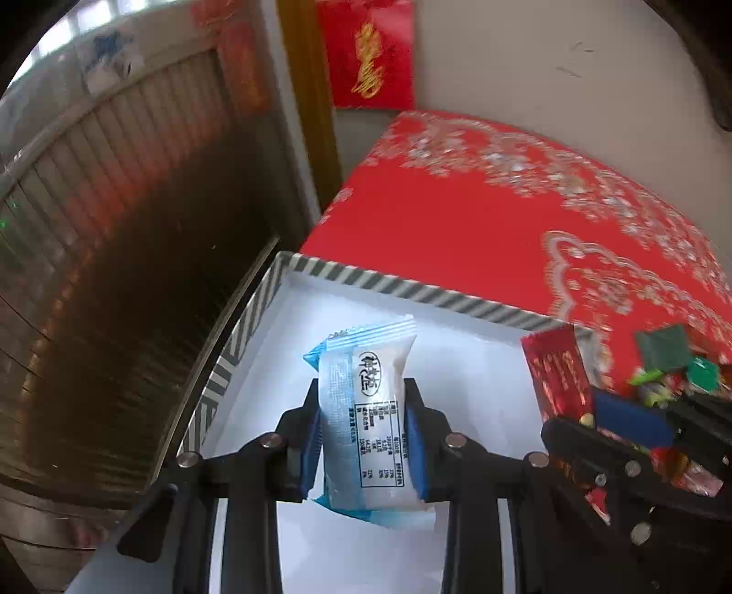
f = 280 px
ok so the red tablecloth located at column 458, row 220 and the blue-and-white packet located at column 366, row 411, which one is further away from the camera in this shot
Farther: the red tablecloth
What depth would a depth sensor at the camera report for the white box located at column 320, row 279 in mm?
189 millimeters.
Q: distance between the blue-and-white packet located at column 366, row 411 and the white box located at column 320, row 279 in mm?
Around 114 millimeters.
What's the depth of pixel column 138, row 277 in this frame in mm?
It's roughly 270 millimeters from the lens.
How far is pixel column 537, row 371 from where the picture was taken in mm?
That's 107 millimeters.
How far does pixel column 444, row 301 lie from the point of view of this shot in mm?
Looks like 166 millimeters.
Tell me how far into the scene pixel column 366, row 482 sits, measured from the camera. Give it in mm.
Approximately 88 millimeters.
